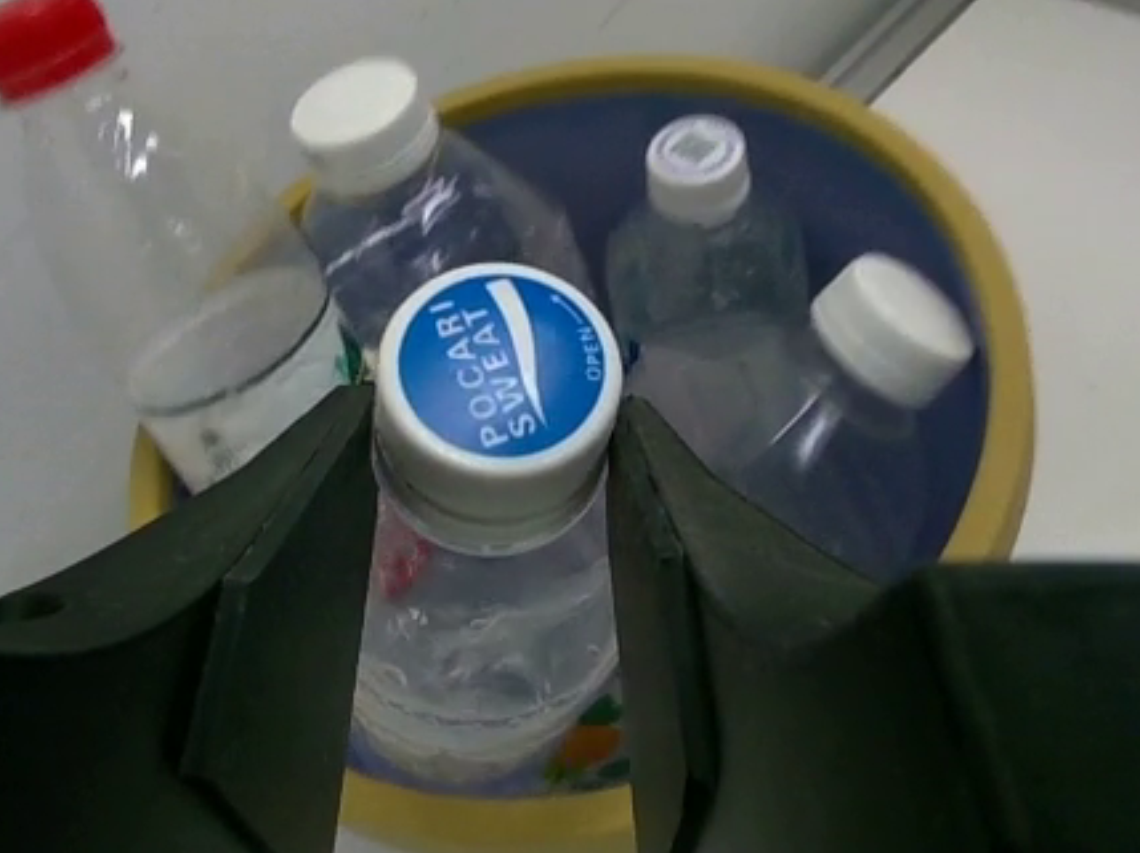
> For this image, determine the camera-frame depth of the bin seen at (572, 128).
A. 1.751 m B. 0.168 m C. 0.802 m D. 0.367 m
D.
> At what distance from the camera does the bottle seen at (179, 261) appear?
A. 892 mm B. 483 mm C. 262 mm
C.
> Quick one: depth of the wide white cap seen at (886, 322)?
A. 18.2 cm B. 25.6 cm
B.
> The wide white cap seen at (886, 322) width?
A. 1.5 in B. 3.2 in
A.
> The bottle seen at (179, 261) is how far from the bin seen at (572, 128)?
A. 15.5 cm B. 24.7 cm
A.
